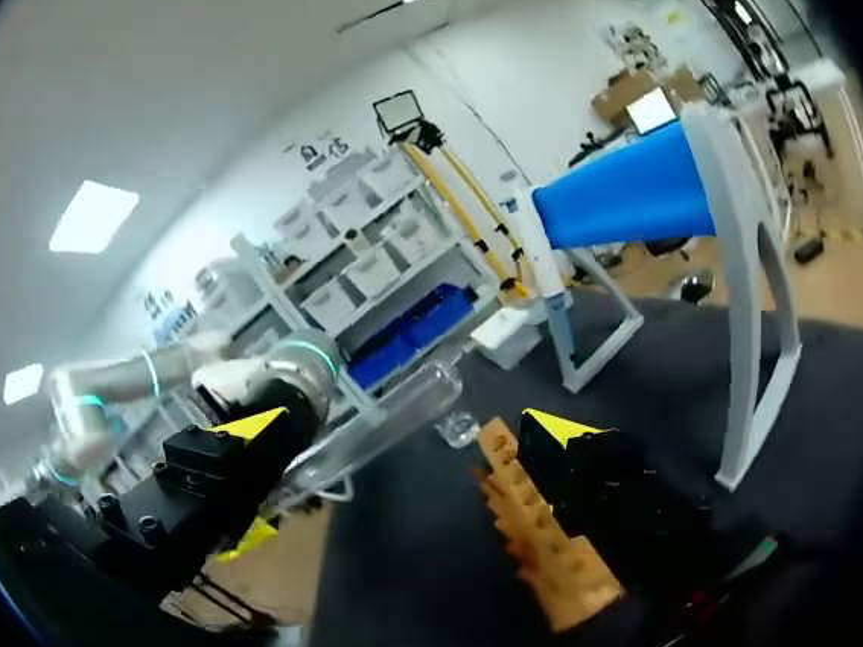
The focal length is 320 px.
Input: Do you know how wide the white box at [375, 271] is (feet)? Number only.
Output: 0.8
